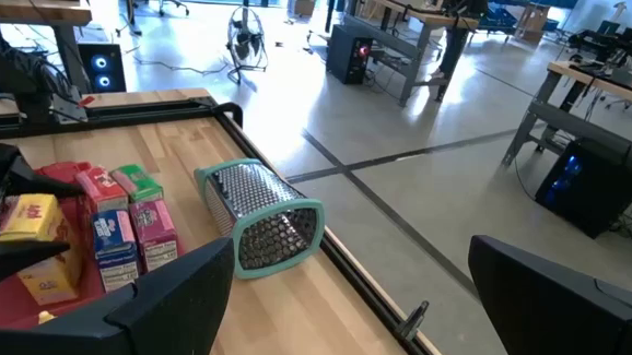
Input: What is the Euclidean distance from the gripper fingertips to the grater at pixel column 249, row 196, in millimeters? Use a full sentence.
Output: Right now, the grater at pixel column 249, row 196 is 435 mm from the gripper tips.
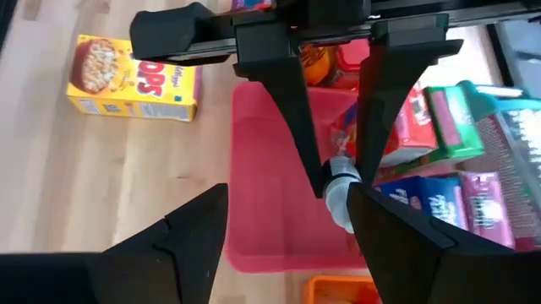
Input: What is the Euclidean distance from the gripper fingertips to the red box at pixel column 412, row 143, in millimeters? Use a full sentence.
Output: Right now, the red box at pixel column 412, row 143 is 175 mm from the gripper tips.
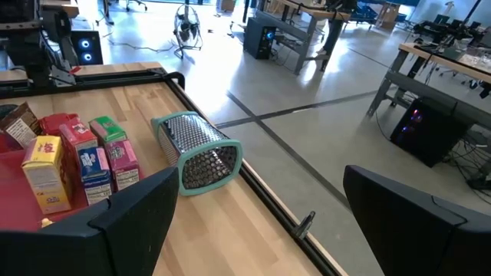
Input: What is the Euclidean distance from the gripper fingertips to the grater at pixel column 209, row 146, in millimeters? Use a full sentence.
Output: Right now, the grater at pixel column 209, row 146 is 391 mm from the gripper tips.
